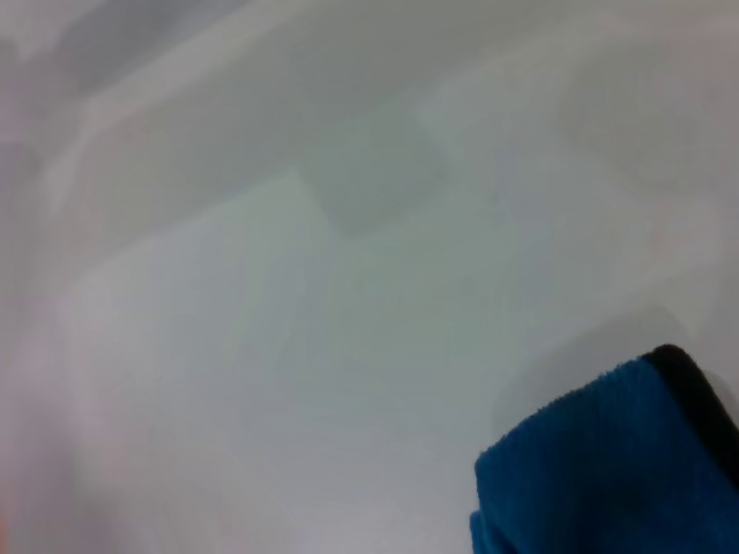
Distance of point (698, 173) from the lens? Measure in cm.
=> approximately 21.4cm
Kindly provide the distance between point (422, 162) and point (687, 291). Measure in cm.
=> approximately 9.9cm
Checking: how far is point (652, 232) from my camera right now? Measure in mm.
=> approximately 213mm
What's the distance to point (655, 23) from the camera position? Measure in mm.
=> approximately 239mm
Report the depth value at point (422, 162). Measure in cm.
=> approximately 25.2cm
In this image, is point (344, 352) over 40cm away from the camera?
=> no
